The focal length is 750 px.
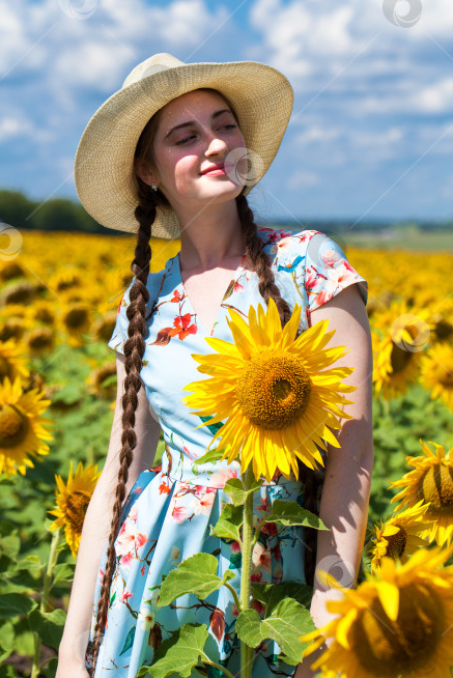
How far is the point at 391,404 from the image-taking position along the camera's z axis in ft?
12.8

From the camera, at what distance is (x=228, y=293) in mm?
1811

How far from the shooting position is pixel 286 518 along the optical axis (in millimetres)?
1404

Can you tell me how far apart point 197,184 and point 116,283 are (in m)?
3.12

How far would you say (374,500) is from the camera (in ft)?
8.69

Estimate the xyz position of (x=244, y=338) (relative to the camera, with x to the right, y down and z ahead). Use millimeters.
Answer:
(32, -1, 1385)

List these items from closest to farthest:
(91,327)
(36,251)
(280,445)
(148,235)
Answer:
(280,445)
(148,235)
(91,327)
(36,251)

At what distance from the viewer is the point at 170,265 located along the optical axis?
206 centimetres

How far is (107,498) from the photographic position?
200 cm

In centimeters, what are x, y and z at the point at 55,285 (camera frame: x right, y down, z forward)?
(-127, -39, 558)

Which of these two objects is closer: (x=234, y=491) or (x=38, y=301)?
(x=234, y=491)

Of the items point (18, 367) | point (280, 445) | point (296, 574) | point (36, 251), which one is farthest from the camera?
point (36, 251)

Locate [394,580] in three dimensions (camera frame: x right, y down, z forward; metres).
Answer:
(0.22, 0.31, 0.97)

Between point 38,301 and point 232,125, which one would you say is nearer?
point 232,125

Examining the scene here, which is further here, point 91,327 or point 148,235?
point 91,327

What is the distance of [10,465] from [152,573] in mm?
1197

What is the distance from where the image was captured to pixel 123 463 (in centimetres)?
195

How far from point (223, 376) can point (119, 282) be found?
344cm

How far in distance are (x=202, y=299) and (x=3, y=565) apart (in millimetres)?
1447

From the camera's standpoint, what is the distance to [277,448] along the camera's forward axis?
139 centimetres

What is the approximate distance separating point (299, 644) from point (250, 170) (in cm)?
132

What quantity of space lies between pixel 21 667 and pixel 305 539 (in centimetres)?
216

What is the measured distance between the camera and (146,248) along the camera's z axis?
2049mm
